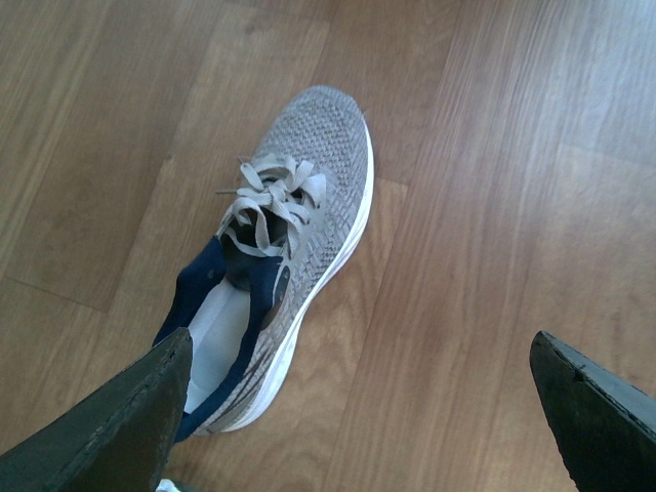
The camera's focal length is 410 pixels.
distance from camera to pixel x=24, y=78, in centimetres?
38.3 centimetres
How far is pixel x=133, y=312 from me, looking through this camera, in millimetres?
338 millimetres
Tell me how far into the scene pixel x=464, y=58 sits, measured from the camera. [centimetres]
35.5 centimetres
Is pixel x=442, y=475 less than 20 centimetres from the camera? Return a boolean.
False
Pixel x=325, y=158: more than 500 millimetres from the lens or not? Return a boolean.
False
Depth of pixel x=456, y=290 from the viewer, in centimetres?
32.4 centimetres
